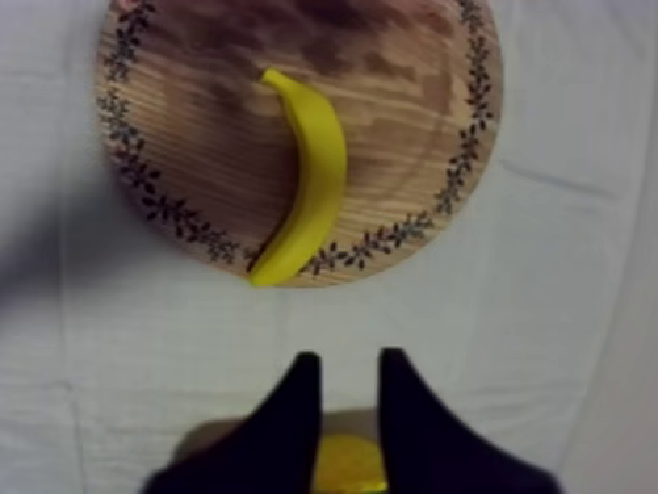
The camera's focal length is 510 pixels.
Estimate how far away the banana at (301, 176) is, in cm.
33.7
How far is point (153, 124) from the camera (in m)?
0.306
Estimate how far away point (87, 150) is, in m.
0.298
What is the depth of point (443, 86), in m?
0.375
